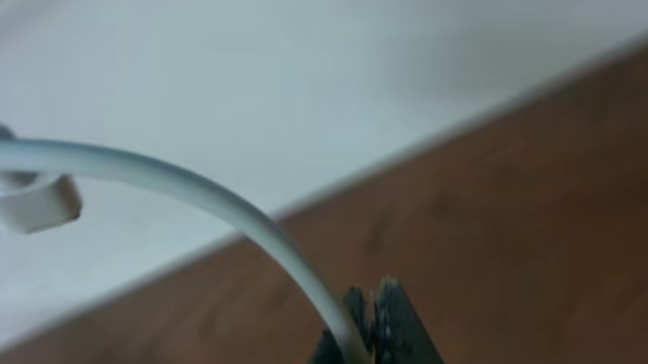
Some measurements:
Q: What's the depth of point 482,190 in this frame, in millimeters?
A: Roughly 462 millimeters.
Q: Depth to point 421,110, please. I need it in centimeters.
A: Roughly 47.8 centimeters.
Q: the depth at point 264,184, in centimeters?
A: Roughly 53.4 centimeters.
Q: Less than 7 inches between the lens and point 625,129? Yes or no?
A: No.
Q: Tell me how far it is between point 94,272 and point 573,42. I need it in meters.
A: Roughly 0.663 meters.
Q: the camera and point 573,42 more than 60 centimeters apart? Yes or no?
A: No.
